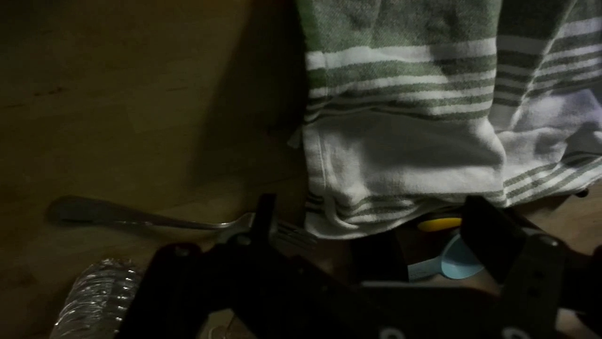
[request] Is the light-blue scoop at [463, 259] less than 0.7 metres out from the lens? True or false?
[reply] True.
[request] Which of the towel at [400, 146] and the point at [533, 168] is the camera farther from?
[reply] The point at [533, 168].
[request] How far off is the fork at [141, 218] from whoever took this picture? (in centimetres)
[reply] 28.5 centimetres.
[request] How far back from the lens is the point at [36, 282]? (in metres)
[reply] 0.291 metres.
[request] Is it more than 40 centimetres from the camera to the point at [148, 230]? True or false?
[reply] False.
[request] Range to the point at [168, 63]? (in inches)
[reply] 9.4 inches.
